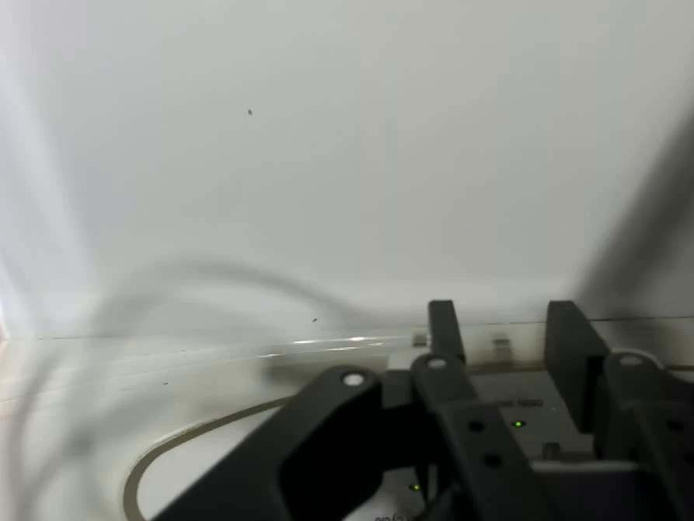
Operator: How far into the scene is the surface at (660, 373), counting from the camera? Reply in plain English.
Robot: The photo places the surface at (660, 373) at a depth of 118 mm.
Operator: Estimate the real-world distance between the surface at (290, 291) and the surface at (116, 365). Reply in plain English.
Robot: In the real scene, the surface at (290, 291) and the surface at (116, 365) are separated by 85 mm, point to point.
Operator: The surface at (511, 463) is less than 51 mm from camera, true? True or false?
Robot: false
